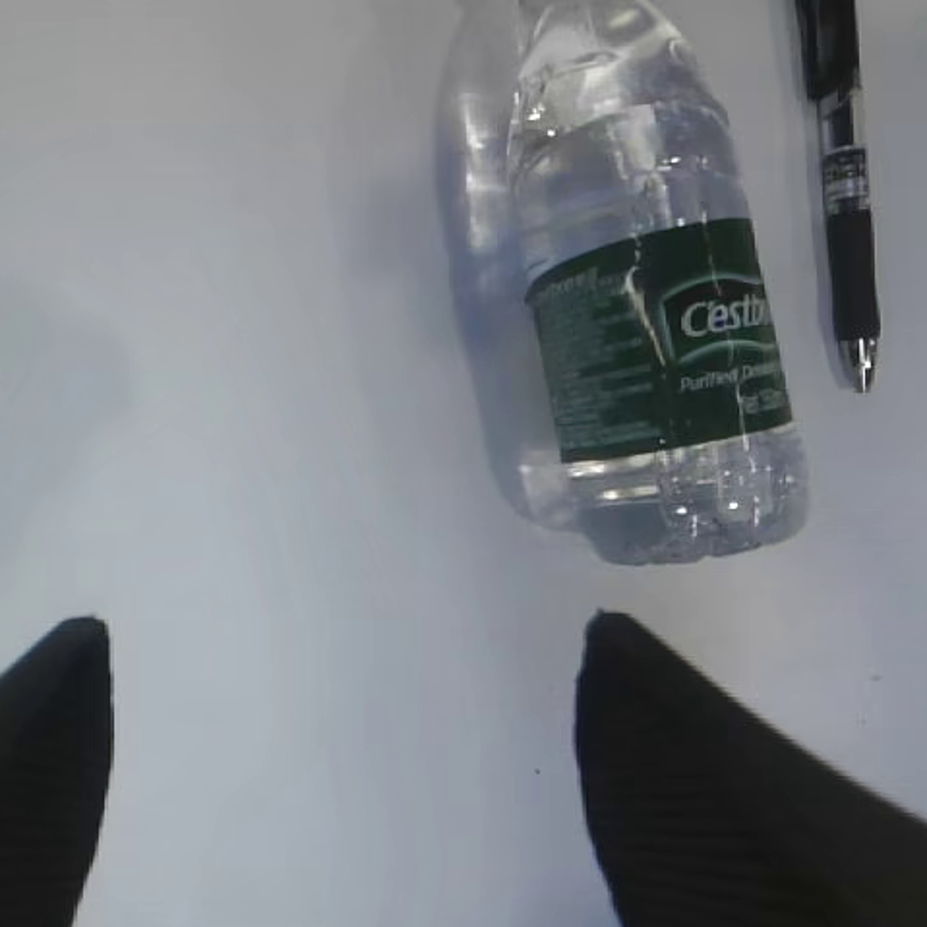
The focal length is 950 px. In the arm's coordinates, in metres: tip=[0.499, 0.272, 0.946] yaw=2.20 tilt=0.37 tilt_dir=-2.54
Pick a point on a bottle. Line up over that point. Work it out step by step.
Bottle: pixel (684, 465)
Spot straight below the gripper: (329, 539)
Offset right in the picture ≈ 0.087 m
Offset up in the picture ≈ 0.026 m
Picture right, in the arm's axes = (cos(yaw), sin(yaw)) = (cos(2.20), sin(2.20)) = (-0.589, 0.808)
Picture up, in the arm's axes = (-sin(yaw), cos(yaw)) = (-0.808, -0.589)
Move = offset right × picture right + offset up × picture up = 0.087 × (-0.589, 0.808) + 0.026 × (-0.808, -0.589) = (-0.072, 0.055) m
Target = tip + move = (0.499, 0.272) + (-0.072, 0.055) = (0.427, 0.327) m
Distance to move = √((-0.072)² + 0.055²) = 0.091 m
Lined up before the move (within 0.02 m)? 0.091 ≥ 0.02, so no
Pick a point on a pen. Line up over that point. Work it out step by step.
Pen: pixel (852, 271)
Spot straight below the gripper: (329, 539)
Offset right in the picture ≈ 0.155 m
Offset up in the picture ≈ 0.082 m
Picture right, in the arm's axes = (cos(yaw), sin(yaw)) = (cos(2.20), sin(2.20)) = (-0.589, 0.808)
Picture up, in the arm's axes = (-sin(yaw), cos(yaw)) = (-0.808, -0.589)
Move = offset right × picture right + offset up × picture up = 0.155 × (-0.589, 0.808) + 0.082 × (-0.808, -0.589) = (-0.158, 0.077) m
Target = tip + move = (0.499, 0.272) + (-0.158, 0.077) = (0.341, 0.349) m
Distance to move = √((-0.158)² + 0.077²) = 0.176 m
Lined up before the move (within 0.02 m)? 0.176 ≥ 0.02, so no
